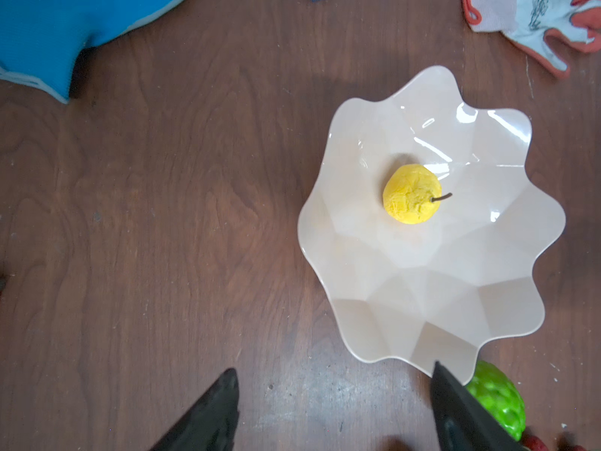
Relative to the fruit bowl at column 431, row 288, is steering to the right a move away from or toward it?
(A) toward
(B) away from
Answer:
(A) toward
In the camera image, which way does the gripper travel when it goes straight from the yellow fruit at column 414, row 185 over to the blue glove: left or right?
(A) left
(B) right
Answer:
(A) left
Which side of the blue glove is the midpoint between the blue glove and the yellow fruit at column 414, row 185, right or left?
(A) left
(B) right
Answer:
(B) right
Would a computed width ratio of the fruit bowl at column 431, row 288 over the yellow fruit at column 414, row 185 below one be a mistake?
(A) no
(B) yes
Answer:
(B) yes
Which would take more copies to span the length of a table: the fruit bowl at column 431, row 288 or the yellow fruit at column 414, row 185?
(A) the fruit bowl
(B) the yellow fruit
Answer:
(B) the yellow fruit
